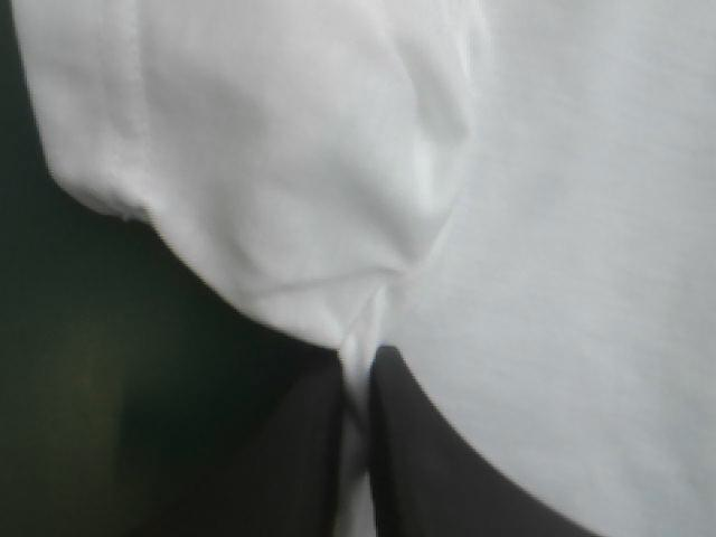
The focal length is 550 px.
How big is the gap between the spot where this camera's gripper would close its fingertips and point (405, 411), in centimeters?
3.3

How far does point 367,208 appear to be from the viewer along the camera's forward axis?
11.3 cm

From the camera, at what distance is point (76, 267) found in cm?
11.9

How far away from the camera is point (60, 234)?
0.119 m

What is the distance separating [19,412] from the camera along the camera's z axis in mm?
119

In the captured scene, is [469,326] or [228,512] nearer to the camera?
[228,512]

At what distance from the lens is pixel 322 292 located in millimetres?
115

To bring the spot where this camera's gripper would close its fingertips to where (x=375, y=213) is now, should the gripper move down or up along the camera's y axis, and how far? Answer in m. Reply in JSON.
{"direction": "up", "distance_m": 0.037}

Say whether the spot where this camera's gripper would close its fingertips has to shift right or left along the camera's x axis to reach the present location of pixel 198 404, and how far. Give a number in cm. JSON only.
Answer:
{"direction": "left", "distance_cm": 3.5}

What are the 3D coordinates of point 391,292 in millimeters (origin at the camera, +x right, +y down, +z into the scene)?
(8, 11, 120)

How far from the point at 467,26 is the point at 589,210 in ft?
0.161

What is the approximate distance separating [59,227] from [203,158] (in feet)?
0.118

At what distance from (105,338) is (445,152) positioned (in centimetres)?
8.3

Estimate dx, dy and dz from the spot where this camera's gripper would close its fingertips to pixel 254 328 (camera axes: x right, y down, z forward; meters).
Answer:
(-0.023, -0.013, 0.000)

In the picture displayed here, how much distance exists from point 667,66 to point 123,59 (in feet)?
0.383

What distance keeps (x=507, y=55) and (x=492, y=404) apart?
0.078m

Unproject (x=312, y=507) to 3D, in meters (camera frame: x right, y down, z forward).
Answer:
(-0.005, 0.032, 0.066)

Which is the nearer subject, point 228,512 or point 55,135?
point 228,512

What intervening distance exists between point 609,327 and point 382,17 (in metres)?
0.083

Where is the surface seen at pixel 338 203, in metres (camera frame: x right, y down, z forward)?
(-0.003, -0.008, 0.113)

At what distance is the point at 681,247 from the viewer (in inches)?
4.96

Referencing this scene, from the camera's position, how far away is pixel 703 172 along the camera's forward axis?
0.127m

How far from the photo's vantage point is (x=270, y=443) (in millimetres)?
79

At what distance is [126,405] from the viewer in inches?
4.71
